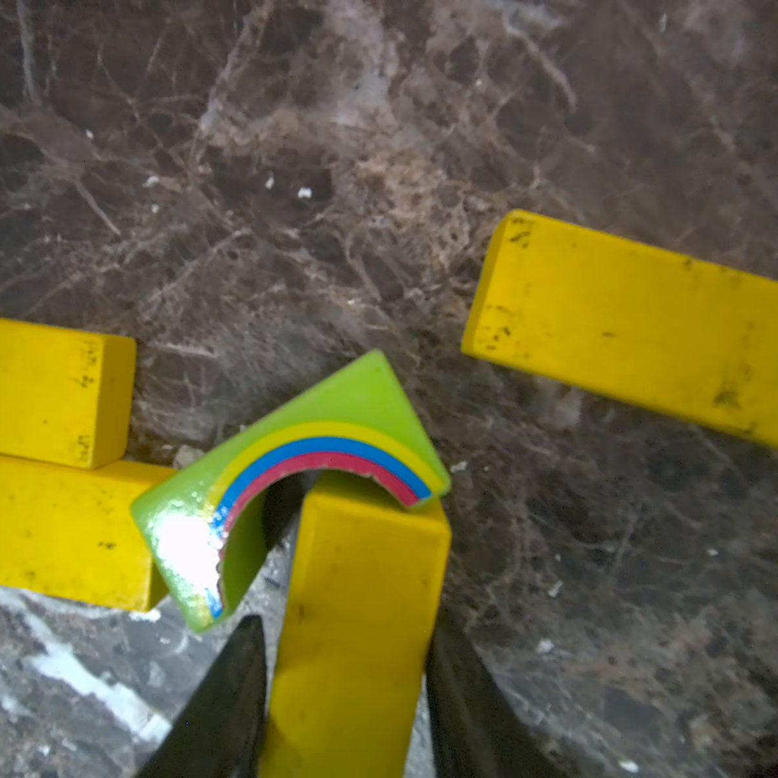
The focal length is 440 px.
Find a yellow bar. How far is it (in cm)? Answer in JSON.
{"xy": [358, 572], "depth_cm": 8.2}
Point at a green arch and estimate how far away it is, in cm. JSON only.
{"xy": [341, 398], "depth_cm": 8.1}
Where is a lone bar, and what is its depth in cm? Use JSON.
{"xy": [708, 343], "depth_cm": 8.9}
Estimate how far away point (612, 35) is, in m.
0.101
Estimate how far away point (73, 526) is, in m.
0.102
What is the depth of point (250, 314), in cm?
11.1
